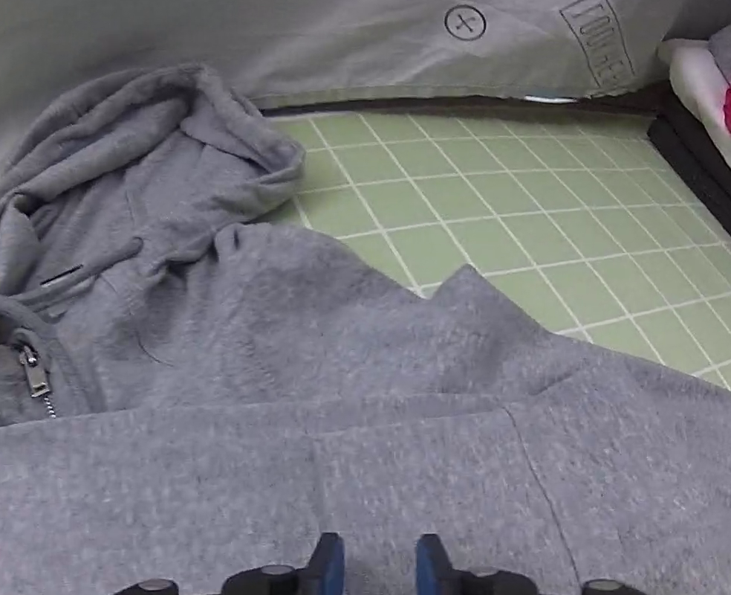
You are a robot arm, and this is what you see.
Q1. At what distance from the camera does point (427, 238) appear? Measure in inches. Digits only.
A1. 12.4

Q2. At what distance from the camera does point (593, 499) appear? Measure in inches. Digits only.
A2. 7.4

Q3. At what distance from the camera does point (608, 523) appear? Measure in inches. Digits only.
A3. 7.0

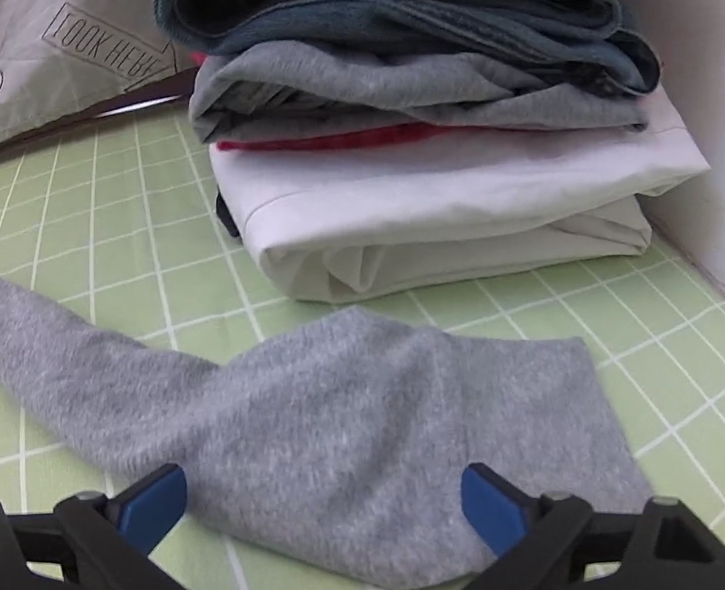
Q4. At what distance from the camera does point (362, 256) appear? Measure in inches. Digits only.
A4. 8.6

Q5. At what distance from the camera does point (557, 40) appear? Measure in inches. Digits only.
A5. 7.5

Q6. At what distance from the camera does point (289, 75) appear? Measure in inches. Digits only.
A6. 7.0

